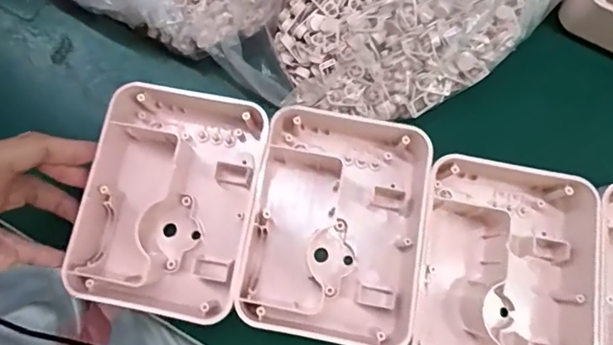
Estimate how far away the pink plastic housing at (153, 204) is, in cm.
31.0
